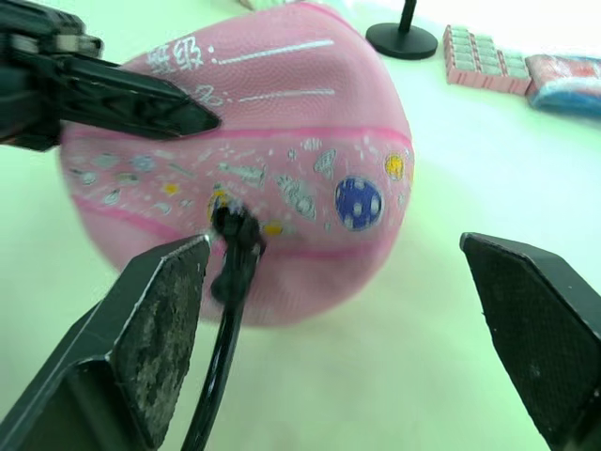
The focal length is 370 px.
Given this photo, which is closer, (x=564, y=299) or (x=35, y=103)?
(x=564, y=299)

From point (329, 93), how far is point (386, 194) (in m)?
0.049

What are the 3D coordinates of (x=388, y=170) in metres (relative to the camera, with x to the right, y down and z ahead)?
(0.036, -0.021, 0.152)

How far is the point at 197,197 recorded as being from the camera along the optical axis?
0.565 feet

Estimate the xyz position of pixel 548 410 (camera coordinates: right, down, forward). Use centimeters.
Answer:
(4.7, 3.6, 6.8)

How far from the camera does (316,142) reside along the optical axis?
15.8cm

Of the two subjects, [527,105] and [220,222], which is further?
[527,105]

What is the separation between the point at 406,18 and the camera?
0.466 meters

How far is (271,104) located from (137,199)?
7.7cm

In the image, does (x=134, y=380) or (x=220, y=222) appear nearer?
(x=134, y=380)

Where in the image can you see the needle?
[229,223]

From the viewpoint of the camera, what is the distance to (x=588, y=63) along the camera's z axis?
1.388 ft

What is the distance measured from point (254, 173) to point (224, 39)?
0.188 ft

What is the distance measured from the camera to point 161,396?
0.068 metres

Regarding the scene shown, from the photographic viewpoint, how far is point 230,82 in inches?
6.26

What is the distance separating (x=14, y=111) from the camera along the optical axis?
134 millimetres

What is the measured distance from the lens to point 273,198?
6.53 inches

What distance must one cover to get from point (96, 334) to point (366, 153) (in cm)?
12.0
